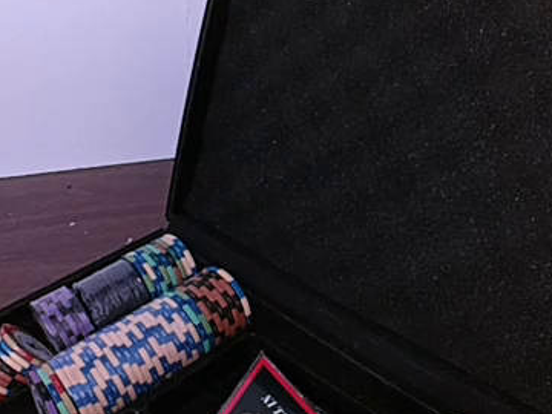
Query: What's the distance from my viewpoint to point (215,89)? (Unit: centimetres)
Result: 29.0 cm
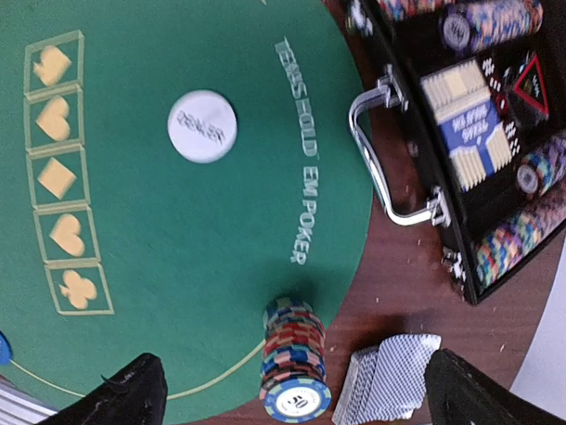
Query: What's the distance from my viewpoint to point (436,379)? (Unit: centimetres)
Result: 8.7 cm
